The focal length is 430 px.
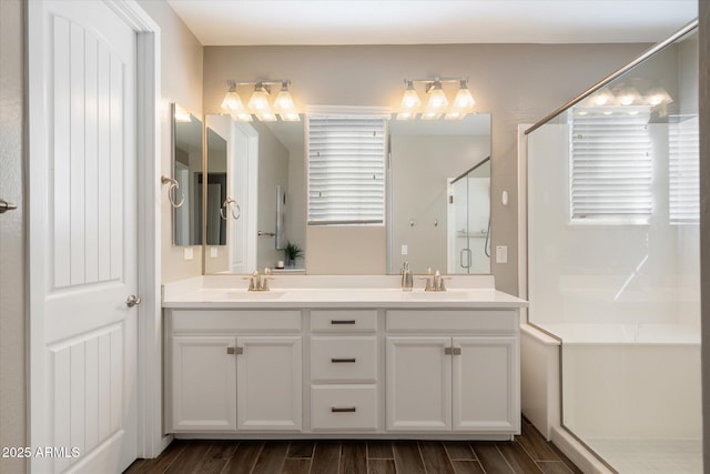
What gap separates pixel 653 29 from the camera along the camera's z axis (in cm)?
266

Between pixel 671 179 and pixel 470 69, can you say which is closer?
pixel 671 179

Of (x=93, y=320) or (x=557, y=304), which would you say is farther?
(x=557, y=304)

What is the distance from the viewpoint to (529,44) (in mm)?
2850

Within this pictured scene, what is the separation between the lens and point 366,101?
2865mm

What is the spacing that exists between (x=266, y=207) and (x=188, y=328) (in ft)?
3.14

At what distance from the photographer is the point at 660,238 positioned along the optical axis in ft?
6.09

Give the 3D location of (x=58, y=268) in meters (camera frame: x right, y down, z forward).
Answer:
(-1.08, 0.11, 1.55)

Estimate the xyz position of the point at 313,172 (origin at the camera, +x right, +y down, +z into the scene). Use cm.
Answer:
(-28, -43, 287)

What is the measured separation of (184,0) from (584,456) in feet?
10.3

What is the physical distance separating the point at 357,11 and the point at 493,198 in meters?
1.44

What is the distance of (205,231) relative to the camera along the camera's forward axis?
283 cm

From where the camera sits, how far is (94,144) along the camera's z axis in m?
1.77

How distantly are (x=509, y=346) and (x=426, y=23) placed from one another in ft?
6.42

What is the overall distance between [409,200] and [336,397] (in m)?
1.32

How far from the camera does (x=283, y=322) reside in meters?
2.27

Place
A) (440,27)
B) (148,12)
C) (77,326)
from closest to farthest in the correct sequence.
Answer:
(77,326), (148,12), (440,27)

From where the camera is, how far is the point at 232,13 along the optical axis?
250cm

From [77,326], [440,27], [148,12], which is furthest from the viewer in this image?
[440,27]

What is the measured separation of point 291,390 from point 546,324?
1563 millimetres

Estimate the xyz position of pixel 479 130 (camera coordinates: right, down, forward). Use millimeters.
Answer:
(836, -713, 2850)

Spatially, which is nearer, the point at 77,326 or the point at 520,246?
the point at 77,326

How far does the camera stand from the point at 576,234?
2303 mm
